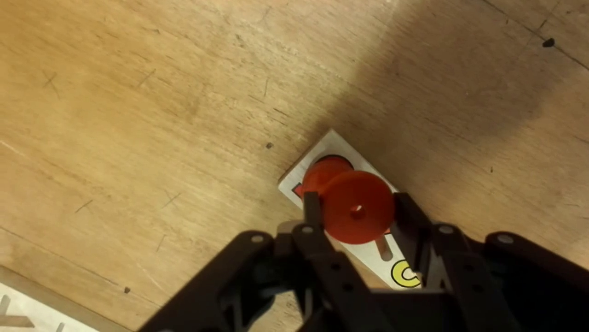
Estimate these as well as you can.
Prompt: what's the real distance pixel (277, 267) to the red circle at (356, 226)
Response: approximately 0.056 metres

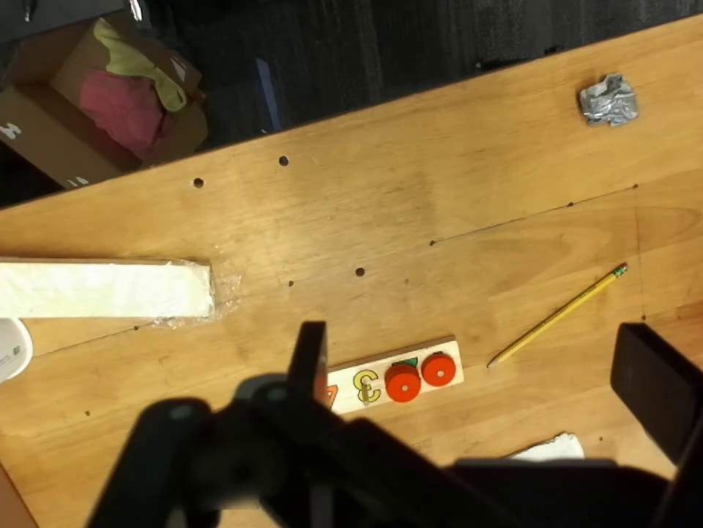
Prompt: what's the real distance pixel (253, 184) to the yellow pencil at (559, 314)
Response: approximately 0.343 metres

